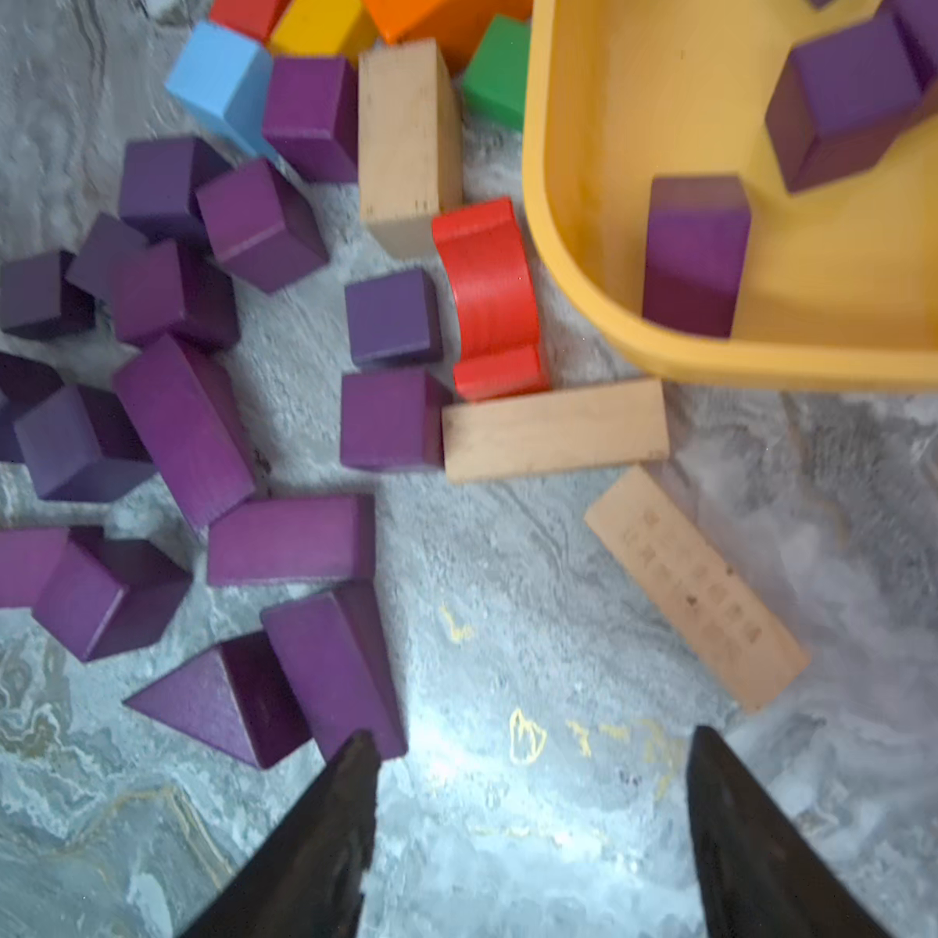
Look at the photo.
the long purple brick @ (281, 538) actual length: 6.2 cm.
